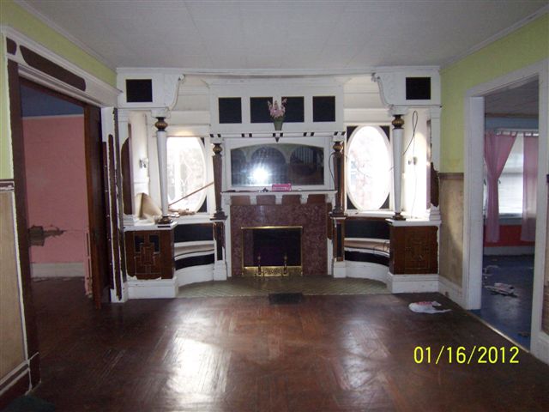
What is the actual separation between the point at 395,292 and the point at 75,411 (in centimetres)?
378

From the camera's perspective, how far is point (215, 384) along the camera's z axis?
2854 mm

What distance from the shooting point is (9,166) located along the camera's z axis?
274 cm

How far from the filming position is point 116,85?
15.7ft

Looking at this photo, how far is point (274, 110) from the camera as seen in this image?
511 centimetres

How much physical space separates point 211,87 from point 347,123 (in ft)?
7.53

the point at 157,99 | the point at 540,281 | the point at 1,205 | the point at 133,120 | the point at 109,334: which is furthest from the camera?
the point at 133,120

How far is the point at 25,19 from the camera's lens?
299 centimetres

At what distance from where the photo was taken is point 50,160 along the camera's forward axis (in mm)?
5996

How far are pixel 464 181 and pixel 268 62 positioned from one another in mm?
2656

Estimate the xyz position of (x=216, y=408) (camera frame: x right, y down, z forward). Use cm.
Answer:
(-38, 134, 256)

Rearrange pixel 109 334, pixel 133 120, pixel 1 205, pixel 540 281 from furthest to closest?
1. pixel 133 120
2. pixel 109 334
3. pixel 540 281
4. pixel 1 205

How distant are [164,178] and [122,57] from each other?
1473mm

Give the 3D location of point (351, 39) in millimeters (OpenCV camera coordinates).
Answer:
(765, -1663, 3848)

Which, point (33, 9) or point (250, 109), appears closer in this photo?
point (33, 9)

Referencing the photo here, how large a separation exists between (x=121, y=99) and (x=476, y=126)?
418 centimetres

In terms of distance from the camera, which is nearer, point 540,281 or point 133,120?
point 540,281

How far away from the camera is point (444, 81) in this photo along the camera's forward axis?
482 cm

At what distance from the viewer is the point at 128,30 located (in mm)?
3539

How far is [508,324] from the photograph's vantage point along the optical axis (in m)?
3.92

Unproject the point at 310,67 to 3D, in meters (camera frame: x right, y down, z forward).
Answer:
(0.44, -1.72, 4.80)

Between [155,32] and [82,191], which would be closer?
[155,32]

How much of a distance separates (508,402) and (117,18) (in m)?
4.17
